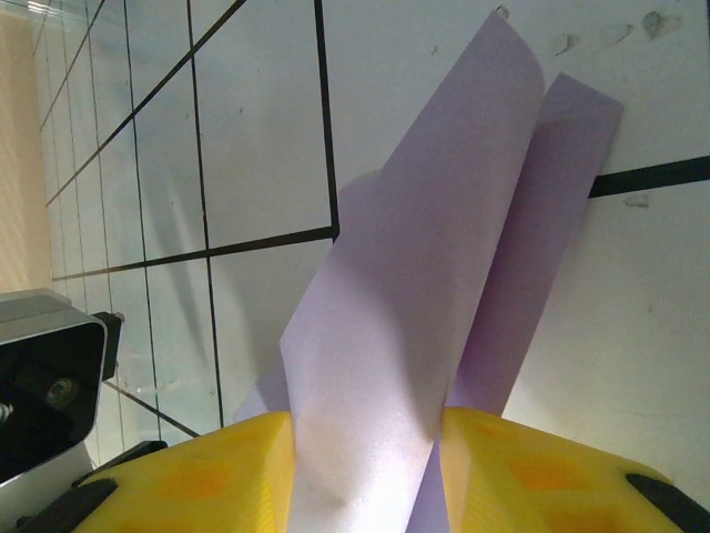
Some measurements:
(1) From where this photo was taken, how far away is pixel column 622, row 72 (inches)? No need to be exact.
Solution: 3 in
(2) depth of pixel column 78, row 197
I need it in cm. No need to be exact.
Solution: 43 cm
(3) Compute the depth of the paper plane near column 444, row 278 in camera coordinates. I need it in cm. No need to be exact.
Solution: 9 cm
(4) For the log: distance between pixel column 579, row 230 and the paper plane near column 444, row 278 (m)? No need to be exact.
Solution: 0.03 m
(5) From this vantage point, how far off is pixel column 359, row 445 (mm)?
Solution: 99 mm
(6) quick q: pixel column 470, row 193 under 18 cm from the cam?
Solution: yes
